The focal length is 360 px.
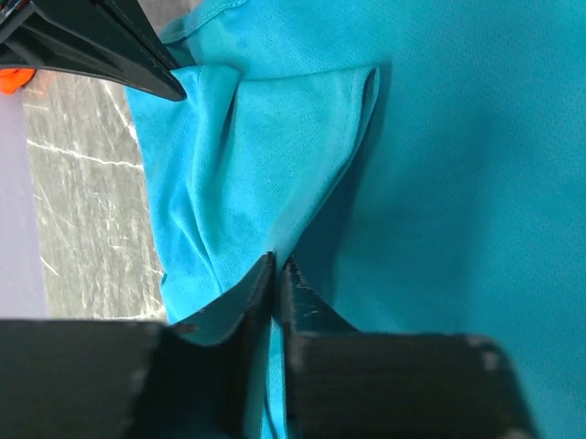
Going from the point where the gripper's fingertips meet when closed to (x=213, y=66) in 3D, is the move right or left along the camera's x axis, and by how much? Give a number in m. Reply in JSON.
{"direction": "left", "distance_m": 0.036}

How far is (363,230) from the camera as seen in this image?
16.0 centimetres

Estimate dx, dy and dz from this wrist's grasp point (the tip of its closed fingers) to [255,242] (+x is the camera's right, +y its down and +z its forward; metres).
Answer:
(-0.013, -0.007, 0.040)

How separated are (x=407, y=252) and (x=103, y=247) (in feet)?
0.961

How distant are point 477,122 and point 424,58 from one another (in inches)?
1.29

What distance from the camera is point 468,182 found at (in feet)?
0.439

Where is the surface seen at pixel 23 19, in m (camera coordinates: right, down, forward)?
(-0.120, -0.091, 0.159)

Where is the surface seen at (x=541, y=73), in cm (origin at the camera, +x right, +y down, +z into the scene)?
(8.2, -4.9, 11.7)

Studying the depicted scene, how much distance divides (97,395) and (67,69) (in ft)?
0.747

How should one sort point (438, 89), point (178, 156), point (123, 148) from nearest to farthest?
point (438, 89)
point (178, 156)
point (123, 148)

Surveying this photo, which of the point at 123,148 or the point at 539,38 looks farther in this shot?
the point at 123,148

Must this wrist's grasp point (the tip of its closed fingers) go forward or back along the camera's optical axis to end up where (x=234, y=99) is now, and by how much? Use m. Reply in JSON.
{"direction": "forward", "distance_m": 0.044}

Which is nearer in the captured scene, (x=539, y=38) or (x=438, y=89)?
(x=539, y=38)

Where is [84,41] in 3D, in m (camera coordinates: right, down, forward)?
(-0.106, -0.092, 0.181)

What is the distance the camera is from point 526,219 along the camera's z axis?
12.4 cm

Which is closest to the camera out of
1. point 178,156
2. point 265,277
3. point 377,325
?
point 265,277

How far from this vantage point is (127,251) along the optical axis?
1.004 ft

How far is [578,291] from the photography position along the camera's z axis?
117mm

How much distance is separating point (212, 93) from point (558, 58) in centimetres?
14.9

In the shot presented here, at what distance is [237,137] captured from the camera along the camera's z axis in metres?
0.192

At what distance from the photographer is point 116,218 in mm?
313

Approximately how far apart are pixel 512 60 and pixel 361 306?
11.1cm

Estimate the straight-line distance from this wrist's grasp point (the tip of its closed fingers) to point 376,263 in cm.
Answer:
4.4

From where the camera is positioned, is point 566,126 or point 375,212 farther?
point 375,212

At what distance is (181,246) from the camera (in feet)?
0.755

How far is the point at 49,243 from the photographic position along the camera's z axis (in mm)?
429

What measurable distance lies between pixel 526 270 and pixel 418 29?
0.099 meters
